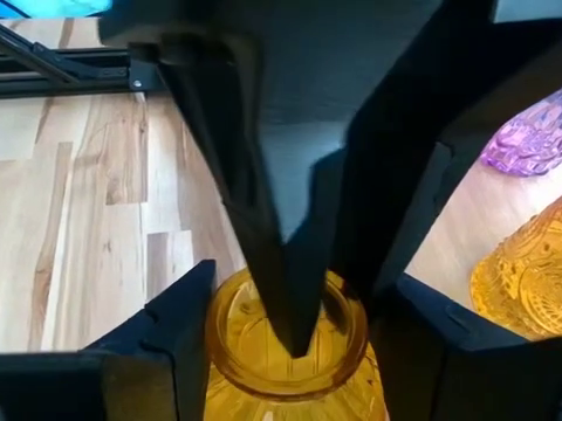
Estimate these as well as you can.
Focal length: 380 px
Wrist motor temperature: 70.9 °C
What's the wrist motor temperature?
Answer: The wrist motor temperature is 70.9 °C.
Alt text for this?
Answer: A dark robot gripper reaches over an amber cup on a wooden surface.
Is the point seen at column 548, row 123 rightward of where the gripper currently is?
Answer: yes
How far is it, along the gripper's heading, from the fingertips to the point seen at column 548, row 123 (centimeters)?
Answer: approx. 13.4 cm
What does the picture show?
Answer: A close view past a dark gripper shows a see-through amber container below it, with a patterned amber item and a purple item to the right on a wood-plank surface.
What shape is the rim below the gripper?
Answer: Round, like a ring
